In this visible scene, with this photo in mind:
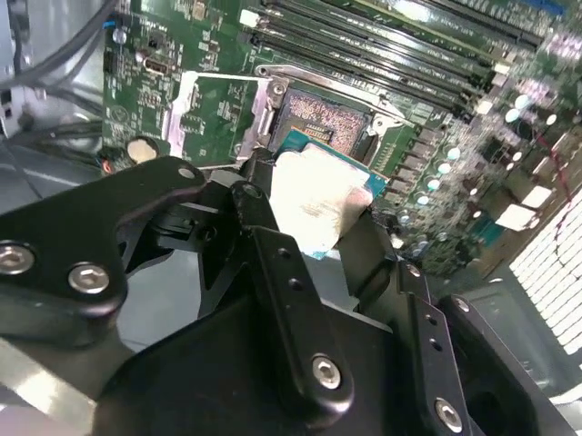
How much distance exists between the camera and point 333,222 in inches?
5.85

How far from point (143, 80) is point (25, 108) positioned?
0.332 ft

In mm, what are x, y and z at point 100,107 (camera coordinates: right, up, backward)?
(-135, 78, -256)

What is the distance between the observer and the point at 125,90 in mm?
234

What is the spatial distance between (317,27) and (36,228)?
0.19 metres

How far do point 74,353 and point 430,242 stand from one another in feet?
0.94

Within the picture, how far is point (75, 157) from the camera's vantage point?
28.0 centimetres

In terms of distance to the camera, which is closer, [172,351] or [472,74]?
[172,351]

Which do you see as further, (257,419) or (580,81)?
(580,81)

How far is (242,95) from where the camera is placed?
23.5cm

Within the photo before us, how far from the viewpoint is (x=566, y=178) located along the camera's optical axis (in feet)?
0.77

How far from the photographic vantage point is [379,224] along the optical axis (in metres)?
0.14

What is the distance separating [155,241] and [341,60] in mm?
171

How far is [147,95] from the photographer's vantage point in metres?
0.24

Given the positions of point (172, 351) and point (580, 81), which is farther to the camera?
point (580, 81)

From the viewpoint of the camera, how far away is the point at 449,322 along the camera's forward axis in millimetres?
107

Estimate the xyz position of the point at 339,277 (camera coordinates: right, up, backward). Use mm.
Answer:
(41, -49, -291)

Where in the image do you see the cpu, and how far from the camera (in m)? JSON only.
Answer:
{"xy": [319, 195], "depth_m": 0.143}
